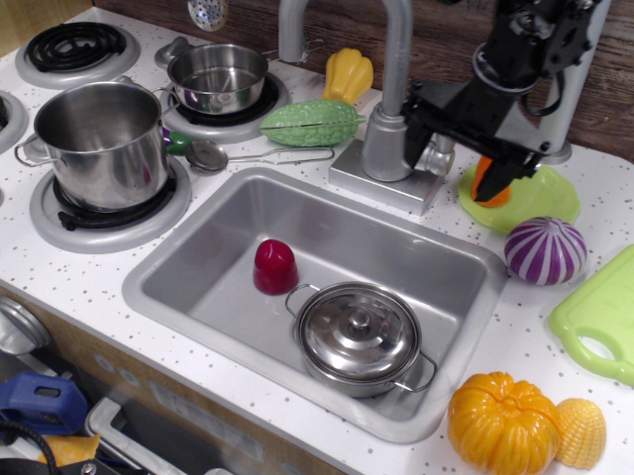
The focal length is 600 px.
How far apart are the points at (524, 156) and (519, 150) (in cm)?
0.5
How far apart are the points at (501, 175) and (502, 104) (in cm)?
5.9
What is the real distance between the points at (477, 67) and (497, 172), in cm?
8.4
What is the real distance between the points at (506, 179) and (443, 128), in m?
0.056
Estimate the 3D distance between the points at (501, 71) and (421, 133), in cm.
8.0
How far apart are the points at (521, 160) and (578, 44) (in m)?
0.088
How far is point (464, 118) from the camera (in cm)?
39.0
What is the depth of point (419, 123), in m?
0.408
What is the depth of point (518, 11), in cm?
32.8
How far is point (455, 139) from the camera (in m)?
0.417
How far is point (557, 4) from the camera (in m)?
0.296
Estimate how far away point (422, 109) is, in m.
0.410
